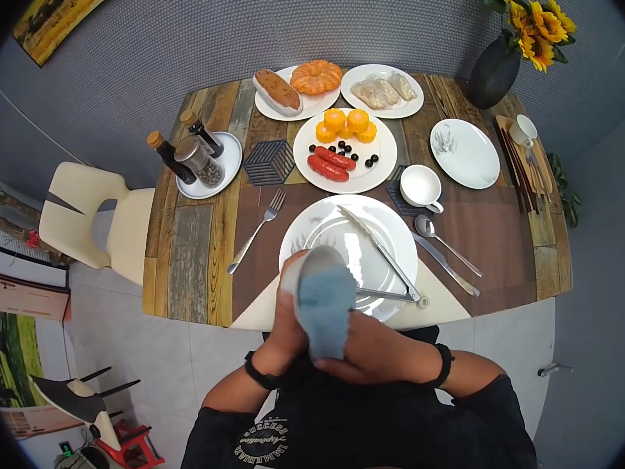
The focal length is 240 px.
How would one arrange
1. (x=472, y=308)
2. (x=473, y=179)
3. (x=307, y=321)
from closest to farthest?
(x=307, y=321)
(x=472, y=308)
(x=473, y=179)

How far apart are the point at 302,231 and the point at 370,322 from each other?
0.761ft

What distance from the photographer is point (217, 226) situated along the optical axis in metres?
0.502

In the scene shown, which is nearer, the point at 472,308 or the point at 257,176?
the point at 472,308

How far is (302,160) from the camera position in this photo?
500 millimetres

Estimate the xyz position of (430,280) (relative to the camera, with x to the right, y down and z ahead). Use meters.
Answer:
(0.230, 0.090, 0.427)

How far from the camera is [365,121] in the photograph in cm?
45.5

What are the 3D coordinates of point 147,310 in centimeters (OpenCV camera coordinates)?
(-40.7, 18.5, 46.9)

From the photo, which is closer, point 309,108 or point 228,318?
point 228,318

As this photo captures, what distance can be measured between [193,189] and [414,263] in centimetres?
51.3

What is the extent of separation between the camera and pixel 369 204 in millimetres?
466

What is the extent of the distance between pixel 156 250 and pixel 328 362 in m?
0.489

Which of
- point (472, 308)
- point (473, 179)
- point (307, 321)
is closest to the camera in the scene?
point (307, 321)

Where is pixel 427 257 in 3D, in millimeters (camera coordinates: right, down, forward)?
(225, 46, 435)

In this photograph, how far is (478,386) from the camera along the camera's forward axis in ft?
0.801

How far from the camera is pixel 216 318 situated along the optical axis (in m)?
0.454

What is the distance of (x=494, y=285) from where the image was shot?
0.411 metres

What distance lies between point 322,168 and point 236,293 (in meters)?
0.305

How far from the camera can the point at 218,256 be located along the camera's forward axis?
48.5 cm

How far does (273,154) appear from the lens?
1.753 ft

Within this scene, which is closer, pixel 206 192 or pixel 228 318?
pixel 228 318

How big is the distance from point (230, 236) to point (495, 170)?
642mm

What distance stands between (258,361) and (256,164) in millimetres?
417
